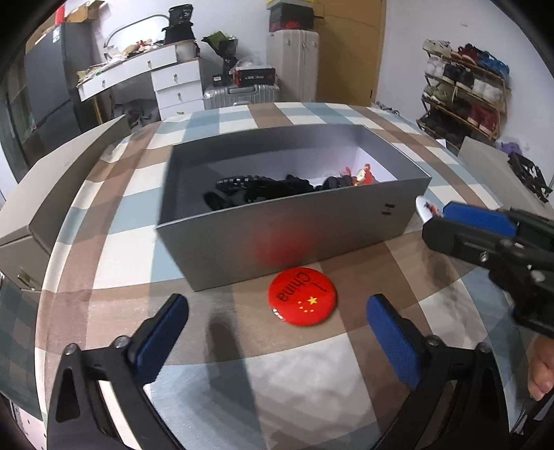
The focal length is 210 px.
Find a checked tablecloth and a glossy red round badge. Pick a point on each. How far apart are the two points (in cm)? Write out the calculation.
Checked tablecloth: at (312, 398), depth ≈ 9.3 cm
Glossy red round badge: at (302, 297), depth ≈ 12.8 cm
Offset in the image plane ≈ 5.3 cm
Depth offset = 12.8 - 9.3 = 3.5 cm
Total distance = √(offset in the image plane² + depth offset²) = √(5.3² + 3.5²) = 6.4 cm
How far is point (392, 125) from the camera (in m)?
0.386
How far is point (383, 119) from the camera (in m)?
0.408
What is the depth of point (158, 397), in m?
0.086
